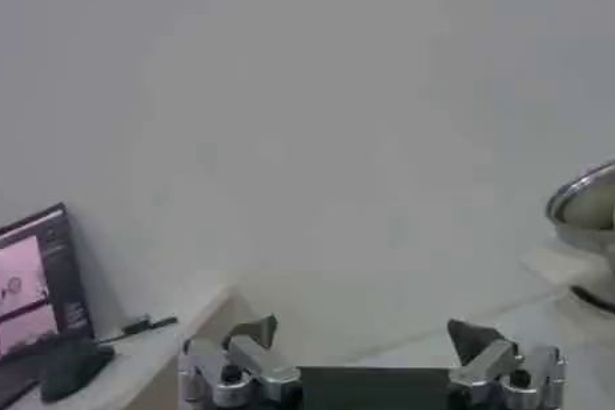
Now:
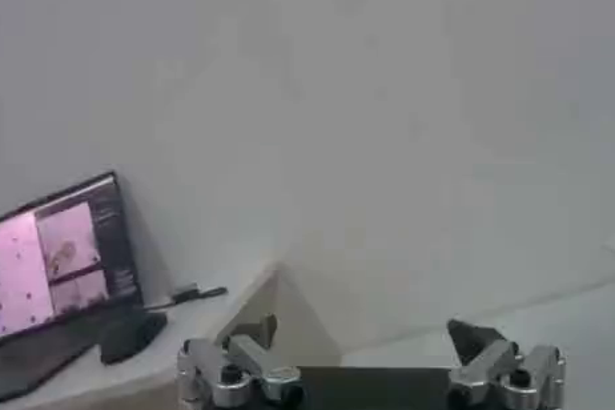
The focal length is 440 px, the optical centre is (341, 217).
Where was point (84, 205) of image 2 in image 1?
[32, 239]
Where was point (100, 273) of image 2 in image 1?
[49, 308]
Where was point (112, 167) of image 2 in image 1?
[62, 200]
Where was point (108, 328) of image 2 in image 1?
[56, 363]
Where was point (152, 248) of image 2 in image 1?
[104, 279]
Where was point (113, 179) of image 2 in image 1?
[62, 211]
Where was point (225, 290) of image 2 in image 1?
[175, 320]
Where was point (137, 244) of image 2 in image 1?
[89, 276]
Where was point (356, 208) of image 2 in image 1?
[306, 232]
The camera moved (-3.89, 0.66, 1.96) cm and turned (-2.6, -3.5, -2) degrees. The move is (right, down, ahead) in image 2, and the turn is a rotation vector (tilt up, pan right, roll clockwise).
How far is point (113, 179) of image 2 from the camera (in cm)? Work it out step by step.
Same point in image 1: (62, 211)
Lens distortion: small
Without the rotation = (62, 211) rotated by (2.6, 3.5, 2) degrees = (98, 183)
Parallax in x = 98 − 113 = -15 px
Pixels from centre = 98 − 341 = -243 px
Depth = (focal length × move right − pixels from centre × move ahead) ÷ parallax = (440 × (-3.89) − (-243) × 1.96) ÷ (-15) = (-1711.6 − (-476.28)) ÷ (-15) = -1235.32 ÷ (-15) = 82.4 cm
